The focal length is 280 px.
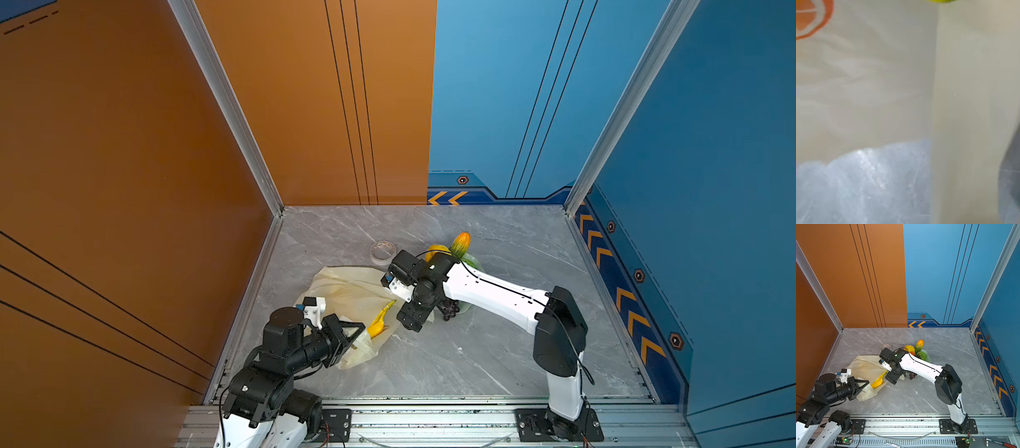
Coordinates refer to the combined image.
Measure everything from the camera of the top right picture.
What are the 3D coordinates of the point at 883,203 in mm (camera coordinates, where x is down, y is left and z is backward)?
(61, 17, -220)

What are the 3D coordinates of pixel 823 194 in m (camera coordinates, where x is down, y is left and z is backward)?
(0.054, 0.060, -0.219)

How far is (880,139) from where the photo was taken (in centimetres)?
20.2

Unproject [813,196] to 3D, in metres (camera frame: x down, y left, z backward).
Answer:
(0.056, 0.068, -0.220)

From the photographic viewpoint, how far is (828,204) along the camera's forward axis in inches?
8.74

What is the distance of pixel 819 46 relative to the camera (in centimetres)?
17.7

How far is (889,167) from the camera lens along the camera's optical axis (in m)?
0.209

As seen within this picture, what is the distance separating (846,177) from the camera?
0.700 feet

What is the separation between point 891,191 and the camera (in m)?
0.216

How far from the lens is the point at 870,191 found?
0.217 meters

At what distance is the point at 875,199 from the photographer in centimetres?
21.9

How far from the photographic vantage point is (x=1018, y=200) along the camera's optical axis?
0.704 feet
